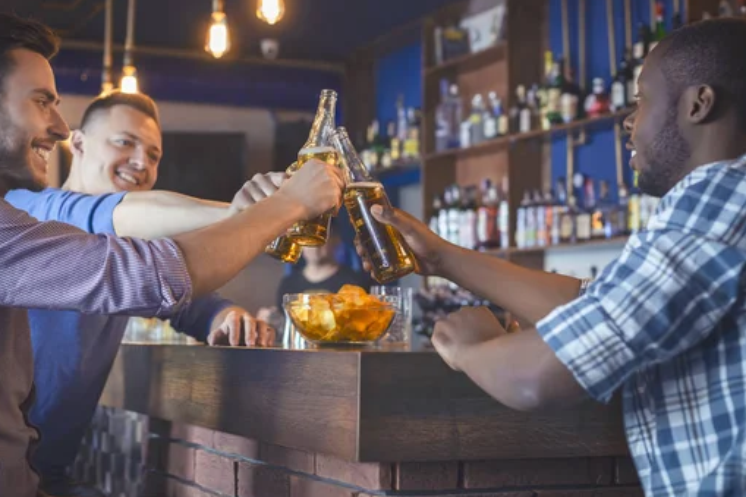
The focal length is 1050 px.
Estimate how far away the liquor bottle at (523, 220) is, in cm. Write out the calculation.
Endpoints: (525, 192), (520, 249)
Real size ≈ 27.1 cm
Apparent size = sqrt((525 - 520)^2 + (249 - 192)^2) = 57 px
Depth = focal length * real size / apparent size = 1050 * 27.1 / 57 = 499.2 cm
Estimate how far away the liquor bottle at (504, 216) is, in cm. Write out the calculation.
Endpoints: (502, 176), (504, 249)
Real size ≈ 35.4 cm
Apparent size = sqrt((504 - 502)^2 + (249 - 176)^2) = 73 px
Depth = focal length * real size / apparent size = 1050 * 35.4 / 73 = 509.2 cm
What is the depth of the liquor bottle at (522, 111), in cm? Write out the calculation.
Endpoints: (520, 84), (525, 132)
Real size ≈ 23.5 cm
Apparent size = sqrt((525 - 520)^2 + (132 - 84)^2) = 48 px
Depth = focal length * real size / apparent size = 1050 * 23.5 / 48 = 514.1 cm
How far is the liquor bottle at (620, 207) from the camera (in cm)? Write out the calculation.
Endpoints: (621, 186), (619, 236)
Real size ≈ 20.9 cm
Apparent size = sqrt((621 - 619)^2 + (236 - 186)^2) = 50 px
Depth = focal length * real size / apparent size = 1050 * 20.9 / 50 = 438.9 cm
